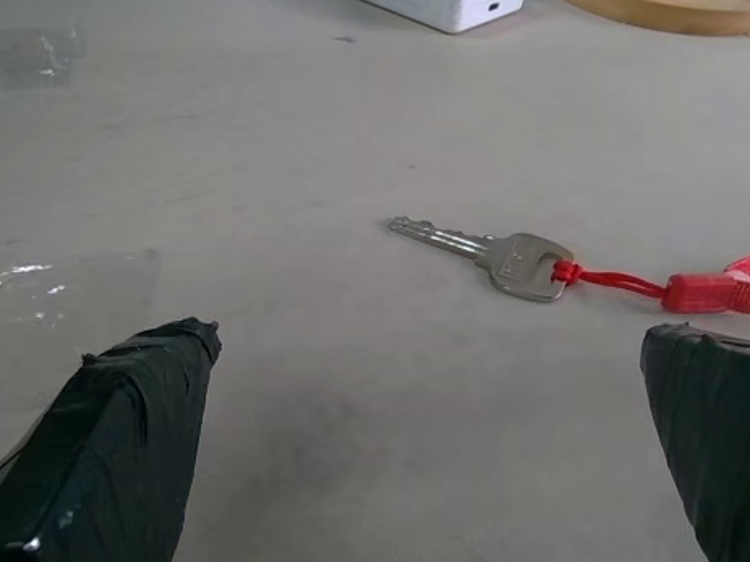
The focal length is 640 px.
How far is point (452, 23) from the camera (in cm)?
29.4
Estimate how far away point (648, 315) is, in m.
0.16
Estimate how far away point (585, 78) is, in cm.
27.1
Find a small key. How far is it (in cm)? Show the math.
Pixel: (517, 263)
Edges: (389, 220), (552, 274)
Size in the image = √((552 - 389)² + (274 - 220)²) = 172 px
Real size ≈ 4.8 cm
Distance from the camera = focal length · real size / size in the image = 640 · 4.8 / 172 = 17.9 cm
